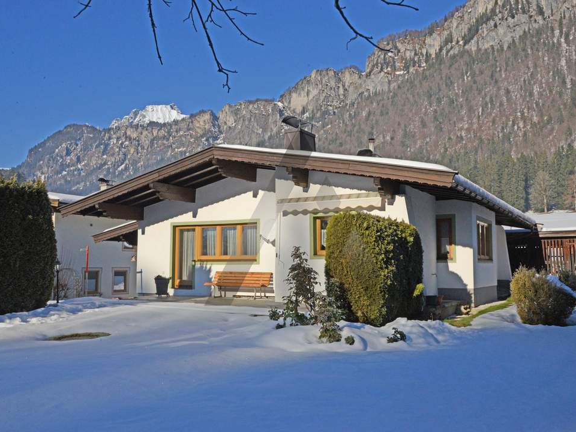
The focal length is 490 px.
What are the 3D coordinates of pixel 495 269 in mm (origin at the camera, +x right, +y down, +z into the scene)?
(5993, 1548, 14035)

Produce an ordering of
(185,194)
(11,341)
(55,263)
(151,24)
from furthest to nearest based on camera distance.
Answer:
(185,194)
(55,263)
(11,341)
(151,24)

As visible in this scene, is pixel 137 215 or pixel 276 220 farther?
pixel 137 215

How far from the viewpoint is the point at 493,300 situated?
13.4m

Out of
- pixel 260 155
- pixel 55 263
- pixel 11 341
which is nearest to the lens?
pixel 11 341

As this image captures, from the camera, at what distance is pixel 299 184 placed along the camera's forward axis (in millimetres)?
11286

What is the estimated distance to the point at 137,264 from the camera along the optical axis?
14.1m

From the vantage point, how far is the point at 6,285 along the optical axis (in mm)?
8313

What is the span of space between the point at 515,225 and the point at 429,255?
10110 mm

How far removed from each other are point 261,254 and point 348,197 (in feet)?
9.40

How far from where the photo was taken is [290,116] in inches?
530

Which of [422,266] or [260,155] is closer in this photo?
[422,266]

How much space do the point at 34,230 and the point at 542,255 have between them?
1890 centimetres

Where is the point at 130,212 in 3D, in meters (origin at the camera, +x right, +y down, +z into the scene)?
(-4.40, -0.11, 13.89)

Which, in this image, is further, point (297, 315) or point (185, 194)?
point (185, 194)

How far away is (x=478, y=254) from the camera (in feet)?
40.7

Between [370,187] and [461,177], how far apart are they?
190 cm

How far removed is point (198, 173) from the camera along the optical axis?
40.7ft

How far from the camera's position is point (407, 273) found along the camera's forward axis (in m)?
8.45

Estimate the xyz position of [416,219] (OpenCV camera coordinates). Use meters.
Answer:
(2.74, 0.08, 10.46)

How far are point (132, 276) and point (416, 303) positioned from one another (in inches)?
722

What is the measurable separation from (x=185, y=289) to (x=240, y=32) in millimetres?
10762

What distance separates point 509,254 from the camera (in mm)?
21113
